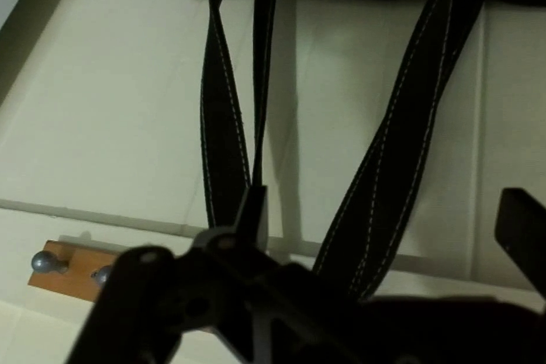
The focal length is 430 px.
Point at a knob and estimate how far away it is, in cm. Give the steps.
Pixel: (46, 263)
Endpoints: (31, 262), (66, 262)
Span in pixels = 66 − 31 = 35 px
Actual span ≈ 2.9 cm
Distance = focal length × actual span ÷ span in pixels = 430 × 2.9 ÷ 35 = 35.6 cm
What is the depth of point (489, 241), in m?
0.30
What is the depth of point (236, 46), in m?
0.48
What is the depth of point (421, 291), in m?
0.30
